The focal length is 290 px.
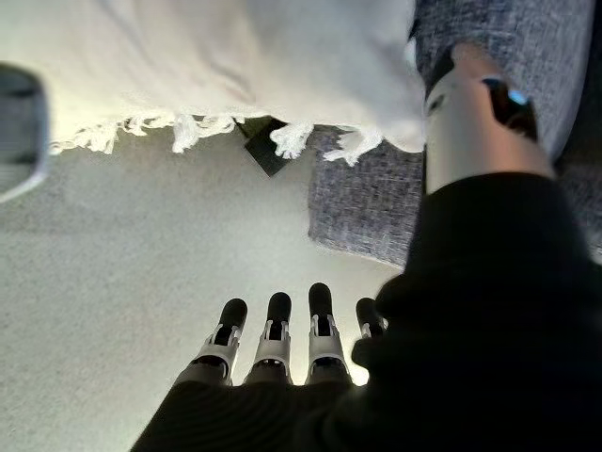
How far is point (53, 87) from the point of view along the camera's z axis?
0.205 m

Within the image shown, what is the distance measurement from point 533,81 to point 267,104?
15.0 centimetres

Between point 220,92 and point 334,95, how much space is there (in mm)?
71

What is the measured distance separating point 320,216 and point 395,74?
156mm

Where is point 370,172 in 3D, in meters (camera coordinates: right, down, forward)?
(0.053, -0.044, 0.213)

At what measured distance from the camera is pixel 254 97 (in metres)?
0.161

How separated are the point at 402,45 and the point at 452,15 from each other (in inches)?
3.00

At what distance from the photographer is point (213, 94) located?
0.562 ft

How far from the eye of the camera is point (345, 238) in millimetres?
253

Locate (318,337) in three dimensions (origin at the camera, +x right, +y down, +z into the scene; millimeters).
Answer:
(7, 40, 109)

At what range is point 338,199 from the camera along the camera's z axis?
0.243 meters

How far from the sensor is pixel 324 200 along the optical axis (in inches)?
10.07

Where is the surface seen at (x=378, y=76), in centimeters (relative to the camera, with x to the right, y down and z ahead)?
(3.4, -6.7, 12.4)

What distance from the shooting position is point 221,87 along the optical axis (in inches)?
6.34

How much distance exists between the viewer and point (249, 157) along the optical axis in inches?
17.78

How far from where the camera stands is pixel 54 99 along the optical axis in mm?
219

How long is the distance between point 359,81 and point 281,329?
11.1 centimetres
